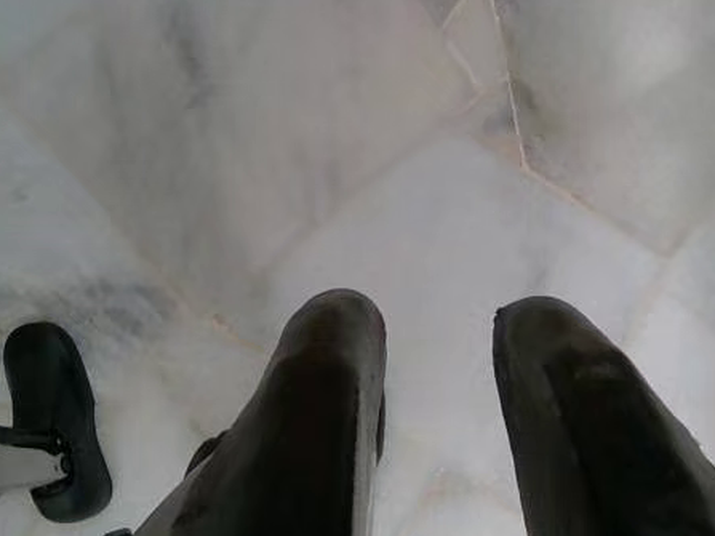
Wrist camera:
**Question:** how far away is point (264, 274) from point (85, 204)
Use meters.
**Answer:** 0.190

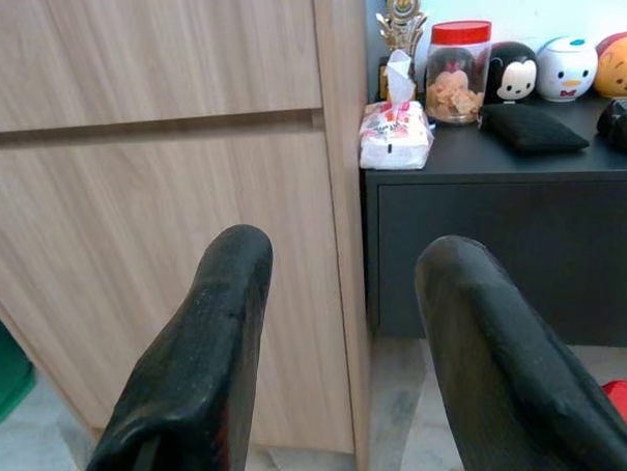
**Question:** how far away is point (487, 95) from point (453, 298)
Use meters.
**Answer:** 0.879

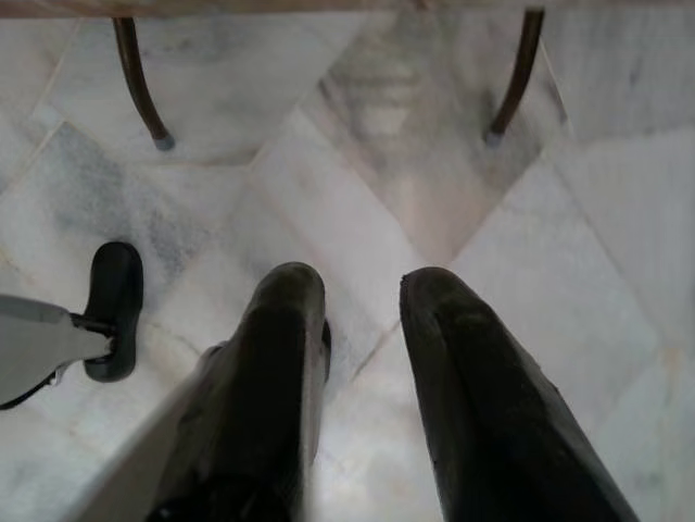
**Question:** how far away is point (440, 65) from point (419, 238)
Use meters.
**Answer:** 0.253

